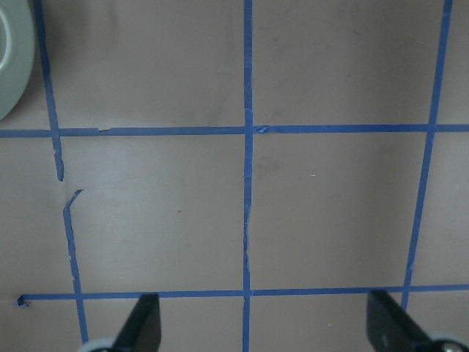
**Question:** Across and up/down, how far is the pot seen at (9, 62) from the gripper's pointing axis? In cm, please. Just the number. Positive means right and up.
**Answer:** [-26.2, 15.8]

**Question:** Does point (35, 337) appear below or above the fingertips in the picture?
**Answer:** below

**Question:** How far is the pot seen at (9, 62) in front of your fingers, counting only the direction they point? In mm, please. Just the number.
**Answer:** 229

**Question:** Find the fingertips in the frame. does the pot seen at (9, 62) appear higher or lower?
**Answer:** higher

